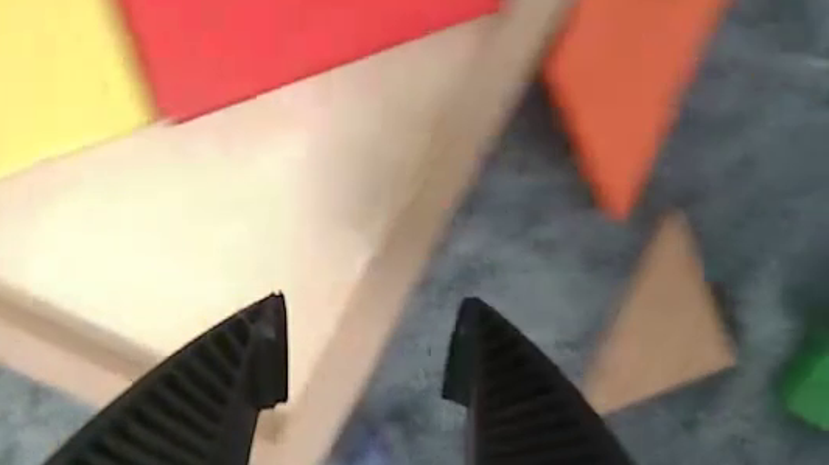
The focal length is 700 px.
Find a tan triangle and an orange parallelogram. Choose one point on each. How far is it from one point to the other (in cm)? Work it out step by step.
Tan triangle: pixel (658, 324), depth ~ 14.7 cm
Orange parallelogram: pixel (643, 6), depth ~ 13.4 cm
Gap in the image plane ~ 6.3 cm
Depth gap = 14.7 - 13.4 = 1.3 cm
Total distance = sqrt(gap in the image plane**2 + depth gap**2) = sqrt(6.3**2 + 1.3**2) = 6.4 cm
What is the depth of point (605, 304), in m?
0.150
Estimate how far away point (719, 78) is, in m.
0.139
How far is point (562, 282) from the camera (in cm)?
15.0
